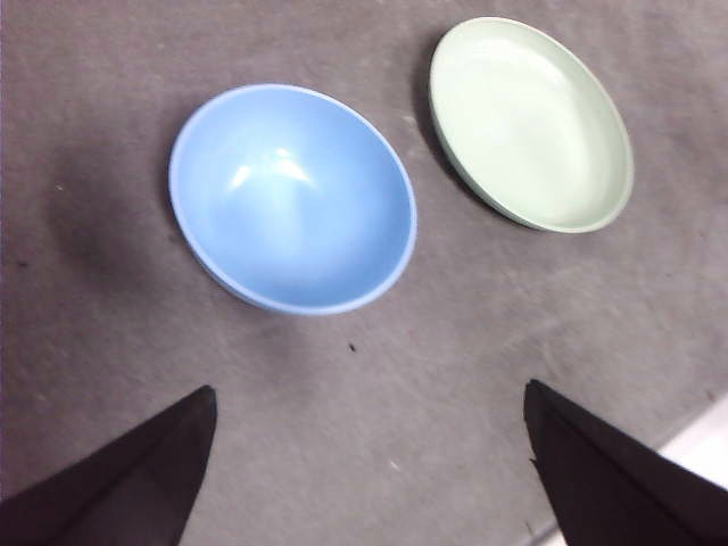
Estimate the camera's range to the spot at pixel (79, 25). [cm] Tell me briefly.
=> Roughly 32.1 centimeters.
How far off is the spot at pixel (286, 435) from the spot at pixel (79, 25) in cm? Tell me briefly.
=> 28.0 centimeters or so.
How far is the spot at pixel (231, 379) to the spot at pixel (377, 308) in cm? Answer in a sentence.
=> My estimate is 10.3 centimeters.
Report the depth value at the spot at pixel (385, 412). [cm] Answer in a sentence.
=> It's roughly 31.8 centimeters from the lens.
